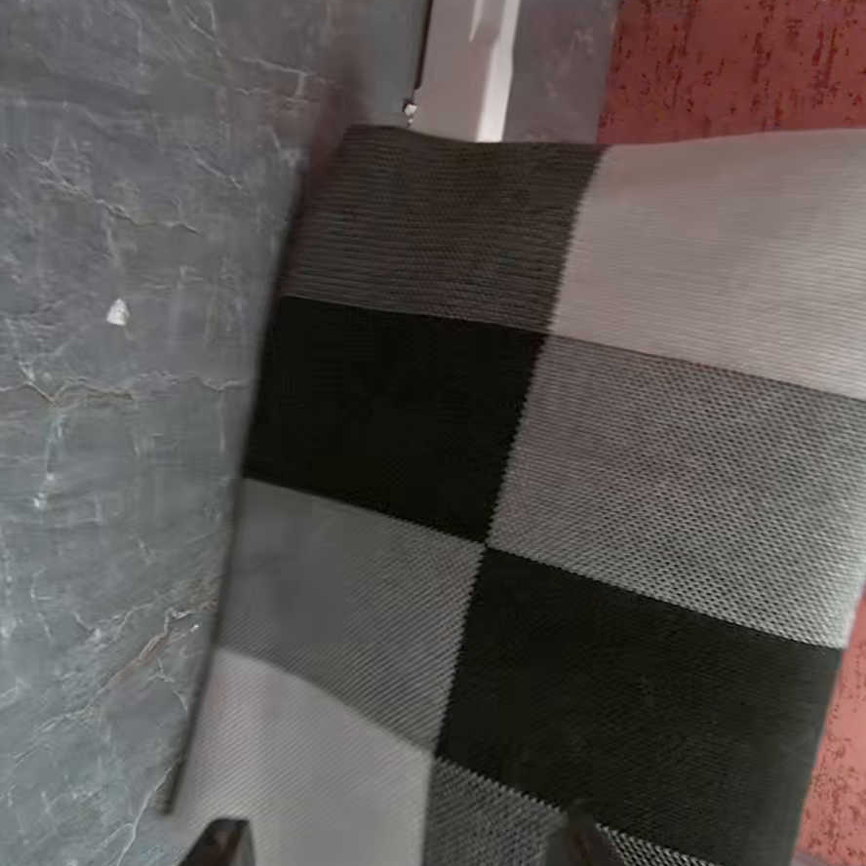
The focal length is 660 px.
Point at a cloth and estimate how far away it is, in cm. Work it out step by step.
Location: (597, 359)
Opposite edges: (248, 436), (853, 607)
Apparent size = √((853 − 248)² + (607 − 436)²) = 629 px
Actual size ≈ 22.7 cm
Depth = focal length × actual size ÷ apparent size = 660 × 22.7 ÷ 629 = 23.8 cm
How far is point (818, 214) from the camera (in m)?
0.202
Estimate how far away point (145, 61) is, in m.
0.212
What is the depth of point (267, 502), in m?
0.282
